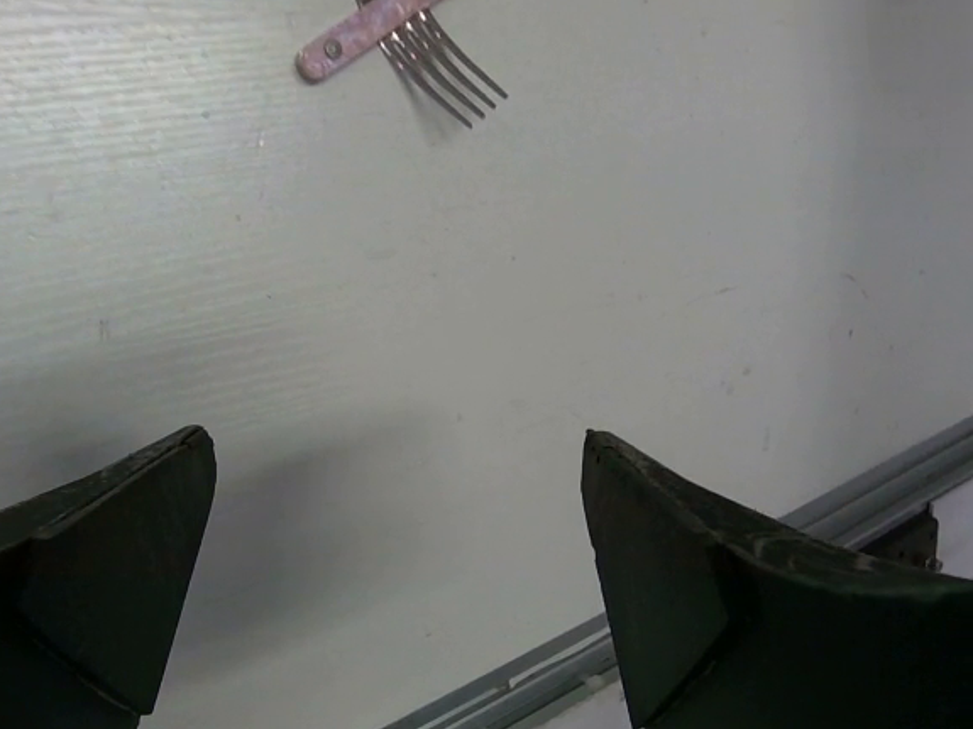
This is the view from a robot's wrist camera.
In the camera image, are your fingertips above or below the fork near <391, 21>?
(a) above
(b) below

(b)

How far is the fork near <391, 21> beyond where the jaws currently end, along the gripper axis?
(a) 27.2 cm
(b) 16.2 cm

(b)

